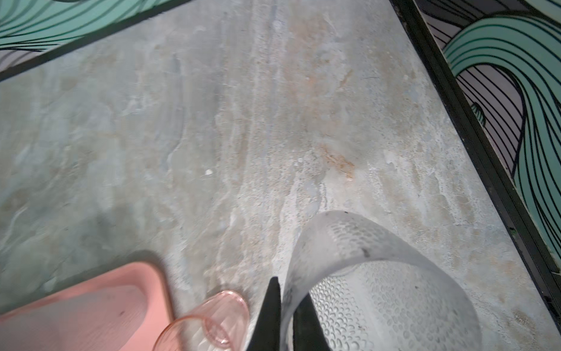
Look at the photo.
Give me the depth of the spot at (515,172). Somewhere near 0.249 m.
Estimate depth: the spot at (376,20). About 0.292 m.
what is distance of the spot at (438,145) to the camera Somewhere near 0.257 m.
